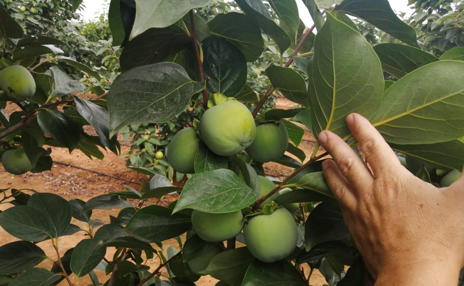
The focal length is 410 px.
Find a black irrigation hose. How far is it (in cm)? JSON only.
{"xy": [96, 172], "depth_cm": 350.5}
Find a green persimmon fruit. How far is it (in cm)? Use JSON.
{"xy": [228, 128], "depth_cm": 48.2}
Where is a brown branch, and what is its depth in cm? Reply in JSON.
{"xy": [198, 57], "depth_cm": 52.1}
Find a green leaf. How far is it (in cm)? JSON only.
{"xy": [342, 78], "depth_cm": 43.3}
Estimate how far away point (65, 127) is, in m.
0.747
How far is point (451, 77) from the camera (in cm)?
41.3
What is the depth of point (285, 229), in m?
0.515
